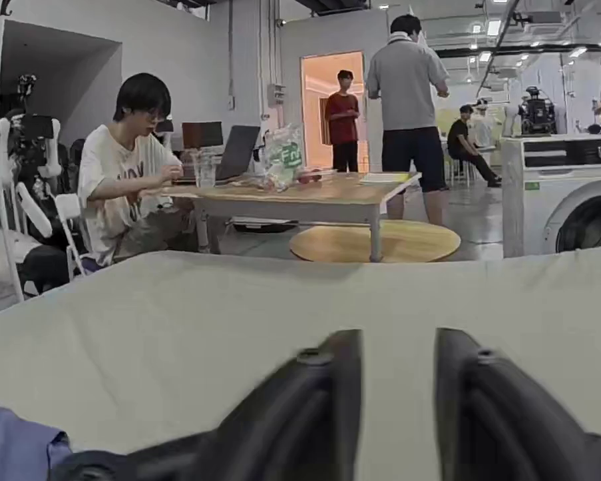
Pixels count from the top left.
1. need distance the surface at (x=124, y=394) to the surface at (x=235, y=12)
No need to be exact. Tell me briefly.
Straight line: 252 in.
2. Which of the surface at (x=538, y=243) and the surface at (x=235, y=12) is the camera farther from? Tell me briefly.
Probably the surface at (x=235, y=12).
3. Identify the one closer to the camera: the surface at (x=489, y=280) or the surface at (x=178, y=385). Tell me briefly.
Closer: the surface at (x=178, y=385)
4. What is the distance between the camera and the surface at (x=476, y=30)? No need to be exact. Tell me briefly.
256 in from the camera.
5. Depth order question: does the surface at (x=380, y=96) come after the surface at (x=124, y=394) going away from the camera? Yes or no?
Yes
6. Please estimate how far the surface at (x=178, y=385) lies from the surface at (x=489, y=280). No need to be exact. Tell me briefly.
Best guess: 24 in.
7. The surface at (x=476, y=30) is how far from the surface at (x=538, y=243)? No need to be exact. Tell me briefly.
297 in
